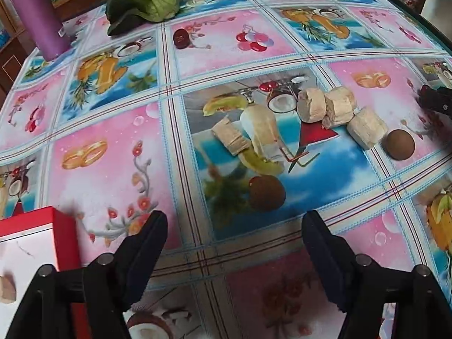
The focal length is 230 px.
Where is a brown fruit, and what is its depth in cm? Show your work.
Location: (267, 193)
Edges: (249, 193), (285, 193)
Span in pixels = 285 - 249 = 36 px
Real span ≈ 2.4 cm
Depth = focal length * real span / span in pixels = 230 * 2.4 / 36 = 15.3 cm
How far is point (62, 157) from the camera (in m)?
0.169
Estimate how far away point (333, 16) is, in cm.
26.4
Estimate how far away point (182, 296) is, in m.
0.114
